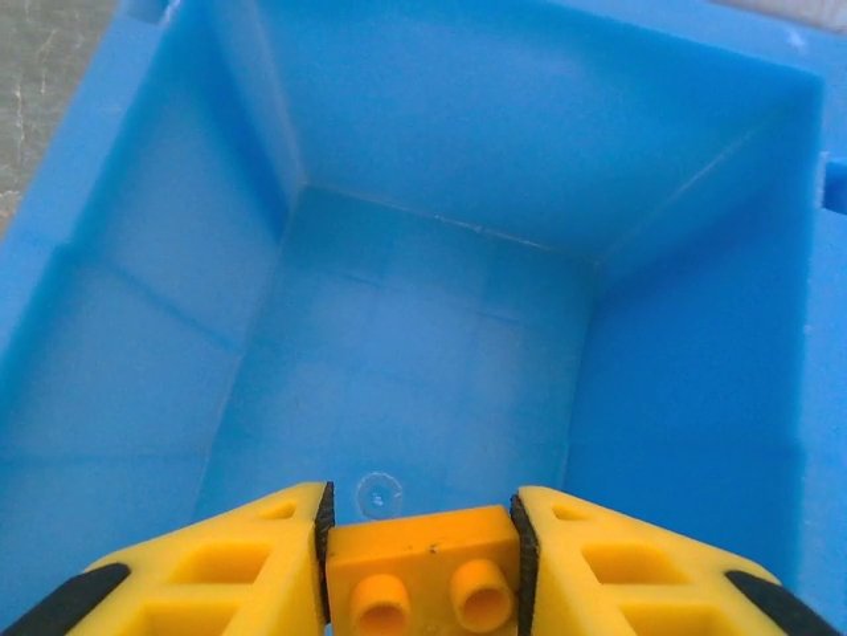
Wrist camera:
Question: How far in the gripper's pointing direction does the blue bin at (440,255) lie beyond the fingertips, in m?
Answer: 0.125 m in the pointing direction.

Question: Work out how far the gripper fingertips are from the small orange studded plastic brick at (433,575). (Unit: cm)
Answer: 1.7 cm.

